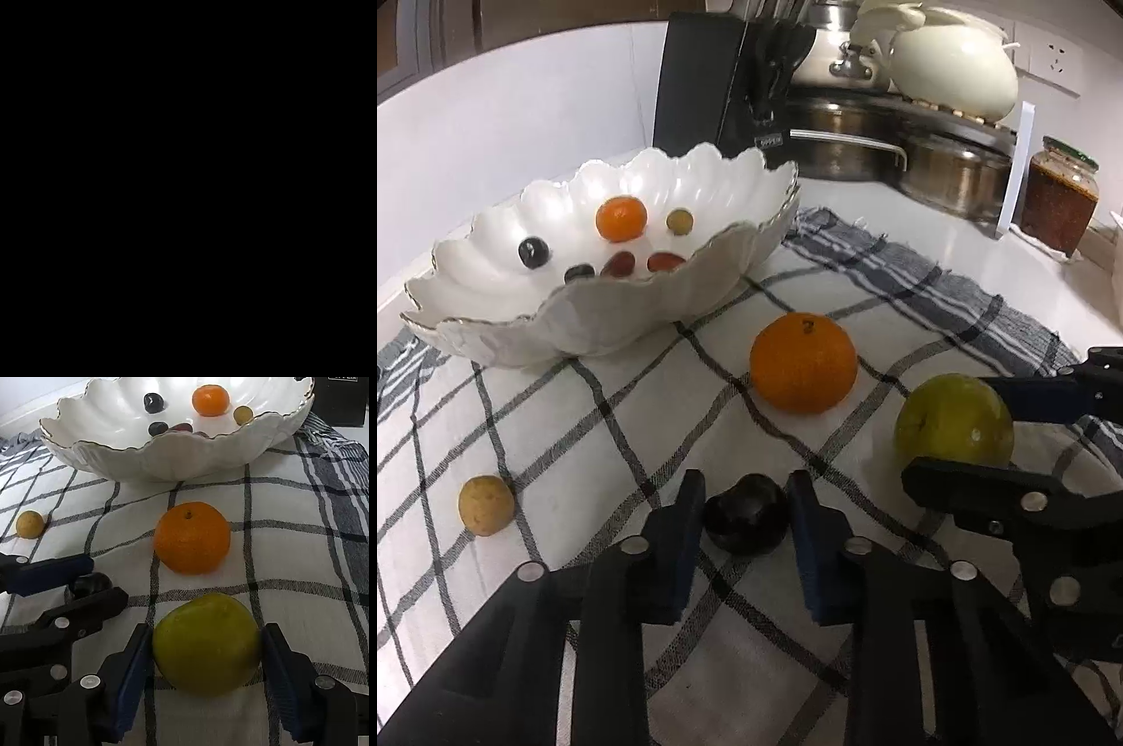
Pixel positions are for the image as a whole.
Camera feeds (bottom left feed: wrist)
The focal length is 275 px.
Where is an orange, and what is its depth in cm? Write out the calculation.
Location: (192, 537)
Opposite edges: (154, 536), (230, 539)
Size in pixels = √((230 - 154)² + (539 - 536)²) = 76 px
Real size ≈ 4.6 cm
Depth = focal length × real size / size in pixels = 275 × 4.6 / 76 = 16.6 cm
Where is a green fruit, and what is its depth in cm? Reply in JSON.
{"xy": [206, 643], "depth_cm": 10.1}
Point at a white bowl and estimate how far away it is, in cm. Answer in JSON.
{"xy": [159, 463], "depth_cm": 17.8}
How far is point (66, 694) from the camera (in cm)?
6.7
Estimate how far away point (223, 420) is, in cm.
29.1
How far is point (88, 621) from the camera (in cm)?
12.7
